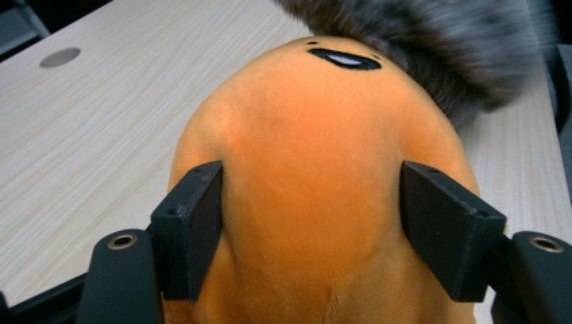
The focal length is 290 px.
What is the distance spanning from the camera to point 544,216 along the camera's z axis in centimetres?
15.9

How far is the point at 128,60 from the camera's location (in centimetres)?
34.4

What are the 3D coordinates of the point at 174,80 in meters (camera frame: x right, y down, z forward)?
(-0.115, -0.084, 0.300)

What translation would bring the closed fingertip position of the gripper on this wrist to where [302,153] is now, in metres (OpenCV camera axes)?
(-0.005, -0.010, -0.028)

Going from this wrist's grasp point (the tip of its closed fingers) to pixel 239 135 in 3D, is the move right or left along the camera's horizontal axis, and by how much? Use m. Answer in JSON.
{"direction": "left", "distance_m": 0.024}

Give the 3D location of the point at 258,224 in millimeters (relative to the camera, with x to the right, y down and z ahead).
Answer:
(-8, 18, 85)

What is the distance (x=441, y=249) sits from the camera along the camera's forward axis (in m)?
0.073

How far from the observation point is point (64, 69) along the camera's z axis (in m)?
0.351

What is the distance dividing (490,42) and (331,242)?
134 mm

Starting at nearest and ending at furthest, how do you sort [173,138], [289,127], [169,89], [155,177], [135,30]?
[289,127] < [155,177] < [173,138] < [169,89] < [135,30]

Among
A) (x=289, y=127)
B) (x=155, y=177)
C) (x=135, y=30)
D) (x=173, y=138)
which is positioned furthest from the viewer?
(x=135, y=30)

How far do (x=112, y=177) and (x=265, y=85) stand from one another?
18.4cm

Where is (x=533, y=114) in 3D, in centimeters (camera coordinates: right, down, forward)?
(17.9, -3.5, 21.0)

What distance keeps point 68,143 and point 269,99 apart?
24.9 cm

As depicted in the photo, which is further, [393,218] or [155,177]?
[155,177]

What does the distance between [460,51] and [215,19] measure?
13.06 inches

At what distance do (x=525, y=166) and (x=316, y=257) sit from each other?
174 millimetres

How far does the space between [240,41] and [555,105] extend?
29.6 cm

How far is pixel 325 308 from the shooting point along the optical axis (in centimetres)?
8.4

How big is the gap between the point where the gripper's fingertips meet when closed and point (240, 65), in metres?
0.225

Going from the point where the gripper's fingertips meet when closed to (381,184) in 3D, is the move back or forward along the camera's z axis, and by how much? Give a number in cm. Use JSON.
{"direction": "back", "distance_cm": 2.5}

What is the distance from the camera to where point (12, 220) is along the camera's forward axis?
20.6 cm

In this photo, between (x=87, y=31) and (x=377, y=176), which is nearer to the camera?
(x=377, y=176)

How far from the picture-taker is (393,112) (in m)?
0.094

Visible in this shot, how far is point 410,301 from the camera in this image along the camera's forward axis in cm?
8.5

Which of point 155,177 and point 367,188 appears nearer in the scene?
point 367,188

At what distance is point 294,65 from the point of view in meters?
0.093
